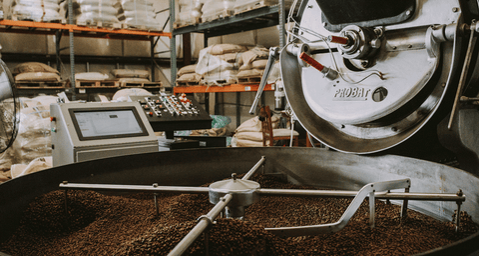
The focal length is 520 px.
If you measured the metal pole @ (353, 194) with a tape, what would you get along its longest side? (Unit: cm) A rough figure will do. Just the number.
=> 87
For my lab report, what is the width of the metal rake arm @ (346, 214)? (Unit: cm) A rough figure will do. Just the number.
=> 4
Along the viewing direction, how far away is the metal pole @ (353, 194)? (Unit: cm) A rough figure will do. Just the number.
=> 221
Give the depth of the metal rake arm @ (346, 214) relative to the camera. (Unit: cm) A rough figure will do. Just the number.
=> 217
